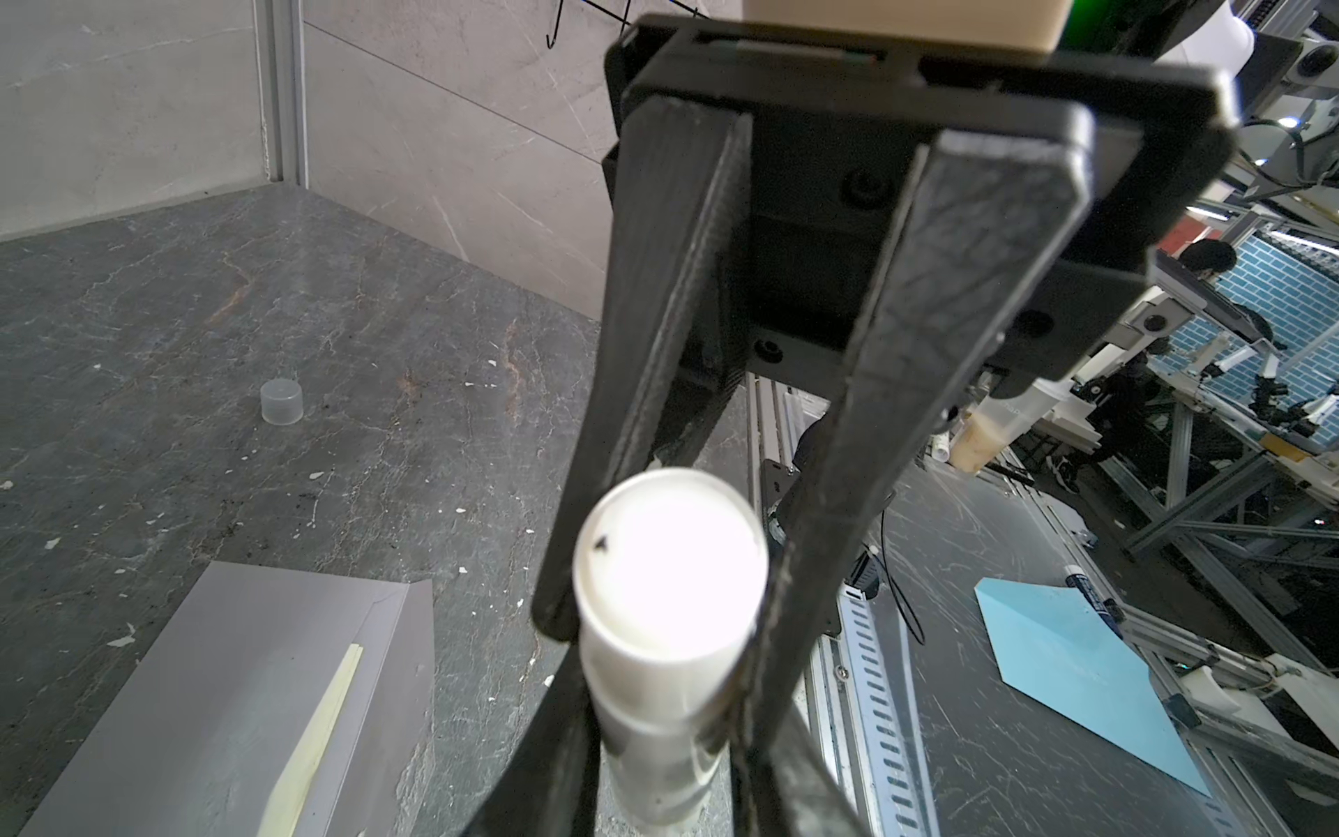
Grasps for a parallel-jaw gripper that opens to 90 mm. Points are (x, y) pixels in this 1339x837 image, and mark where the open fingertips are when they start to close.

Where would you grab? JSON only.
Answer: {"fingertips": [[244, 412], [319, 406]]}

